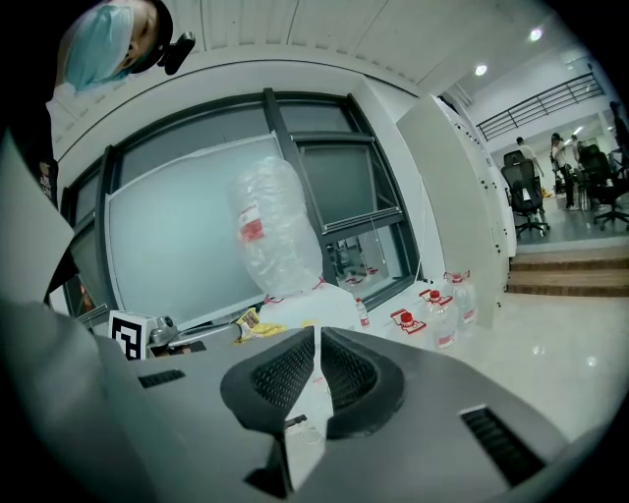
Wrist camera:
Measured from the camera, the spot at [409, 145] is 40.3in away.
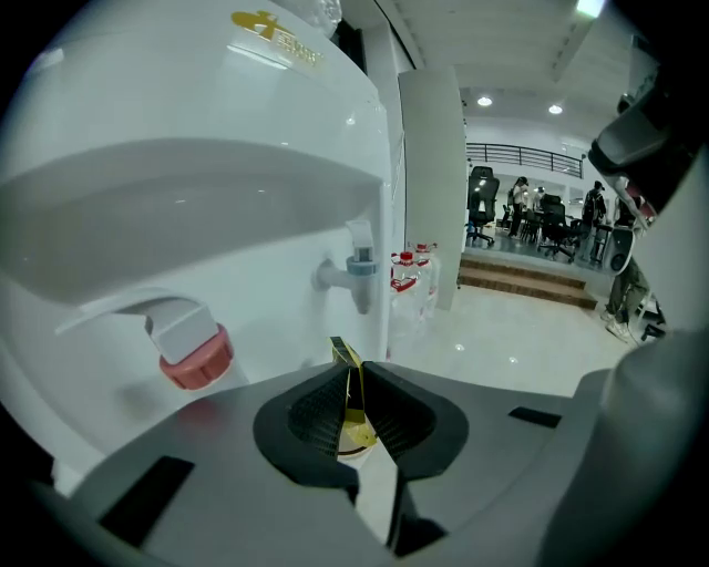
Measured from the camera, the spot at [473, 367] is 29.2in away.
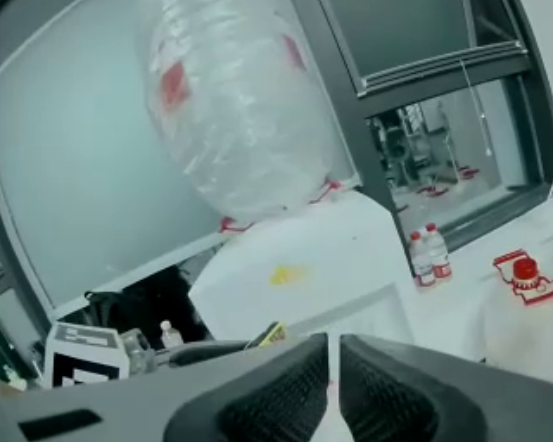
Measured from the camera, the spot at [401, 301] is 14.0in away.
